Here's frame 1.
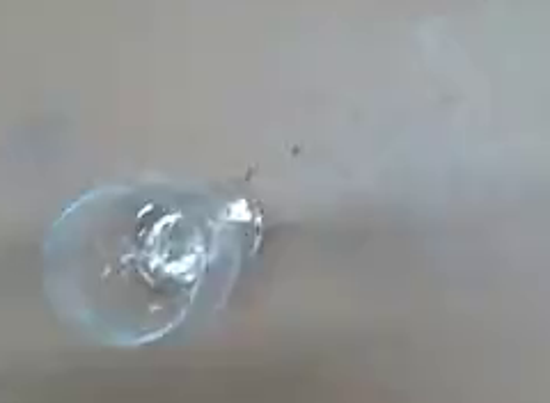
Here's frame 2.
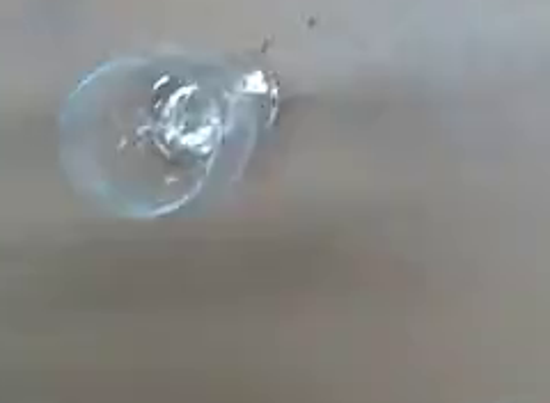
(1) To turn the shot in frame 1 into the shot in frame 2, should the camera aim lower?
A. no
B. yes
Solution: B
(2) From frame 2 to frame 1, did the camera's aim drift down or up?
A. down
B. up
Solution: B
